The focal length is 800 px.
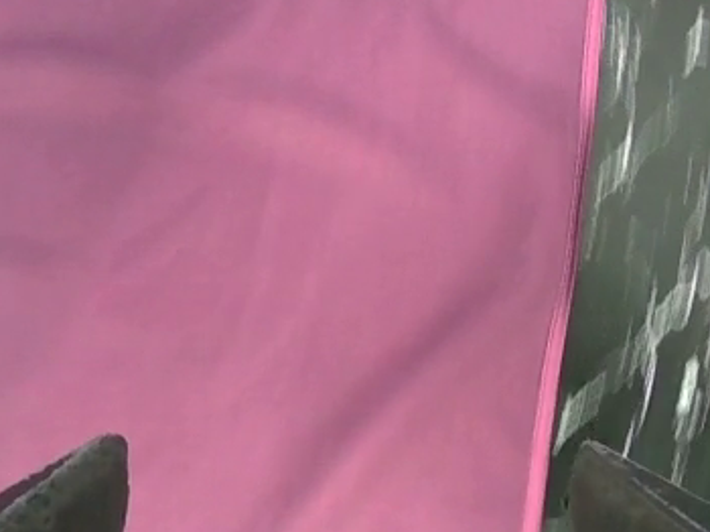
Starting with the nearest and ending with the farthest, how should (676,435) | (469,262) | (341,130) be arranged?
(676,435)
(469,262)
(341,130)

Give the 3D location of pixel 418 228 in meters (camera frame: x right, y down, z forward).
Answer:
(0.031, -0.017, 0.387)

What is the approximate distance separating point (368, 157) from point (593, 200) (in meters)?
0.110

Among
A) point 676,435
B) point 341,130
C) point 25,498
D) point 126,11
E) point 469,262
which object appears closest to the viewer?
point 25,498

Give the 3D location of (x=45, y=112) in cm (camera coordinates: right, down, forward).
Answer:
(-16.7, -8.2, 43.6)

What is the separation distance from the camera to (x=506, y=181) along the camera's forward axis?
1.267ft

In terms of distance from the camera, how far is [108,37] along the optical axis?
1.449 ft

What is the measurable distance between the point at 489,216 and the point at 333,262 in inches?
3.06

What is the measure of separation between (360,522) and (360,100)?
207 millimetres

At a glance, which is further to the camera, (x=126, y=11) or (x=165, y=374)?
(x=126, y=11)

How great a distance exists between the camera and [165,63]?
43.2 centimetres

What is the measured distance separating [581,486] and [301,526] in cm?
24.4

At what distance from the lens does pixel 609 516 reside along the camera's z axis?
122mm

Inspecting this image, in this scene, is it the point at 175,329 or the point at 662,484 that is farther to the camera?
the point at 175,329

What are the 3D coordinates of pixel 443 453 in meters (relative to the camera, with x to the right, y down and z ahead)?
(0.040, 0.086, 0.358)

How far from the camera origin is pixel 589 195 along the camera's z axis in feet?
1.241

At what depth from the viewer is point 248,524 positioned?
0.363 metres

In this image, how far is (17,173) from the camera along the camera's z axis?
16.92 inches

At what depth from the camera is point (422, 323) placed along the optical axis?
14.76 inches

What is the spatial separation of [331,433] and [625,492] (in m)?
0.262

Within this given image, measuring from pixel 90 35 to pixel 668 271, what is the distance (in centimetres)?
32.3

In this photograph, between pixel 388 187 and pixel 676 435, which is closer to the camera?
pixel 676 435

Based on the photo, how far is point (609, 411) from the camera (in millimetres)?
352
